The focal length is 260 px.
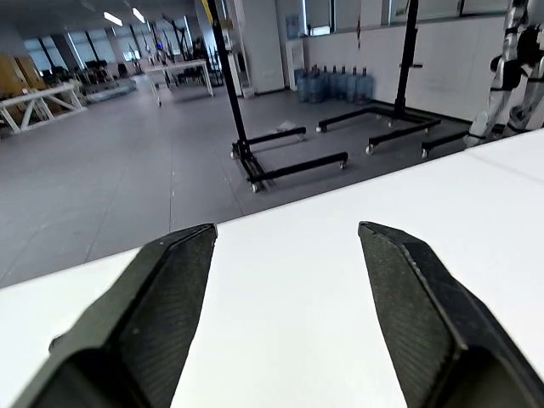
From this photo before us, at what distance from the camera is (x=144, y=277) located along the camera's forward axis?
0.061 meters

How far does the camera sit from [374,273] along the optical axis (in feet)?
0.289

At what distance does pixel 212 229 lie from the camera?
0.329 ft

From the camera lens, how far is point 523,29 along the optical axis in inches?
45.46

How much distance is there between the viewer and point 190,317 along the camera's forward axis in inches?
3.05

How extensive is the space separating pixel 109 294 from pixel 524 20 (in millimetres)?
1863

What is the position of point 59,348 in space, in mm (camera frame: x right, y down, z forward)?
(-42, 25, 48)

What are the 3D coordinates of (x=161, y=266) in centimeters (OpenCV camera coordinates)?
(-3.0, 1.3, 6.5)

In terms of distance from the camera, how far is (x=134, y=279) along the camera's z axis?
2.40 inches

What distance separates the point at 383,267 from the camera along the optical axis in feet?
0.258

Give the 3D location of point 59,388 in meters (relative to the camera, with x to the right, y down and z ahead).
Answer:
(-0.039, 0.030, 0.044)

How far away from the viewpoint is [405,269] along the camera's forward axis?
66 millimetres

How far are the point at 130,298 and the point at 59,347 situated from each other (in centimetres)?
1.4

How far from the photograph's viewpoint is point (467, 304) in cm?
5.5
